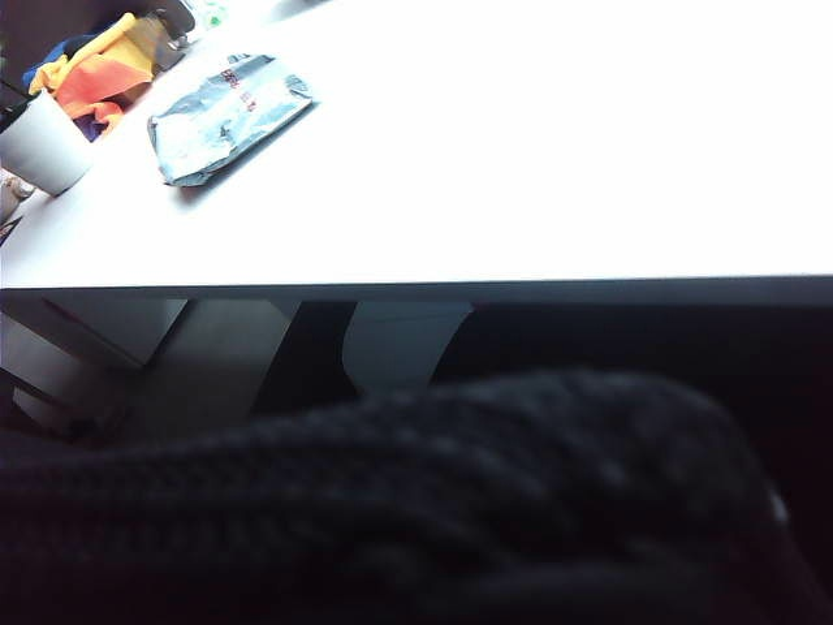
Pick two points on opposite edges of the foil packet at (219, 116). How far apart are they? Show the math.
Physical size ~ 21.8 cm
Edges: (158, 160), (289, 68)
Size in the image = sqrt((289 - 158)**2 + (160 - 68)**2) = 160 px
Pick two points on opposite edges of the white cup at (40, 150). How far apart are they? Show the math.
Physical size ~ 14.6 cm
Edges: (14, 173), (72, 123)
Size in the image = sqrt((72 - 14)**2 + (173 - 123)**2) = 77 px
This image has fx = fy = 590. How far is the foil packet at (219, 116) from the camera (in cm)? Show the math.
Depth = focal length * physical size / size in the image = 590 * 21.8 / 160 = 80.4 cm
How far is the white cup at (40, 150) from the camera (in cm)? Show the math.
Depth = focal length * physical size / size in the image = 590 * 14.6 / 77 = 111.9 cm
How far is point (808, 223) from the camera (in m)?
0.309
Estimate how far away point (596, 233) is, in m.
0.379
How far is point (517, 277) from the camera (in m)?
0.388
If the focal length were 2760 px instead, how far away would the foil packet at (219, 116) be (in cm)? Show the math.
Depth = focal length * physical size / size in the image = 2760 * 21.8 / 160 = 376.1 cm
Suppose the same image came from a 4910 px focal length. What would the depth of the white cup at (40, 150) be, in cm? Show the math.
Depth = focal length * physical size / size in the image = 4910 * 14.6 / 77 = 931.0 cm
